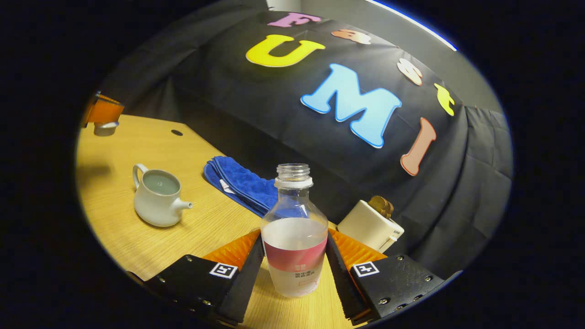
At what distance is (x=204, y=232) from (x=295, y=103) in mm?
509

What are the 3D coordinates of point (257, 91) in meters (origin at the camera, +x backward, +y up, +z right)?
(-0.488, 0.337, -0.137)

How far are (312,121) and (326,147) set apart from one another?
0.116 m

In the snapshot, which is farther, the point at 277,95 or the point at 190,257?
the point at 277,95

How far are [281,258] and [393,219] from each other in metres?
0.647

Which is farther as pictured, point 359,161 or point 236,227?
point 359,161

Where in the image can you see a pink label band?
(295,259)

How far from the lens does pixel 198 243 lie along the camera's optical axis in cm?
14.7

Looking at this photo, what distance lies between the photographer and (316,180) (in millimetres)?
519

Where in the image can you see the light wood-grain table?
(114, 237)

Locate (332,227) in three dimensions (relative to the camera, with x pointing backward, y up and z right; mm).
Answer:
(-487, -249, 146)

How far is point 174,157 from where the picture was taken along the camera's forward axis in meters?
0.321

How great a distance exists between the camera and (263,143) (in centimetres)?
51.8

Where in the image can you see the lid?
(104,129)

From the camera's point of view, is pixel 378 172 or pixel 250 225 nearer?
pixel 250 225

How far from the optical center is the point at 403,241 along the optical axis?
505 mm

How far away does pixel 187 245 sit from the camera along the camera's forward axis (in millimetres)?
132

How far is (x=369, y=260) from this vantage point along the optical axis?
7.0 centimetres

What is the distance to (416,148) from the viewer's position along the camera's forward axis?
0.467 metres

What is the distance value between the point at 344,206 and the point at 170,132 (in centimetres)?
81.2
